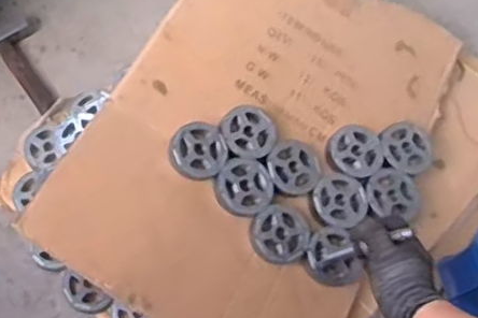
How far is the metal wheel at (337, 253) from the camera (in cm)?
89.0
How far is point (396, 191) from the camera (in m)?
0.92
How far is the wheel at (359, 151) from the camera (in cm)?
94.2
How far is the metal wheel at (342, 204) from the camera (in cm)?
91.4
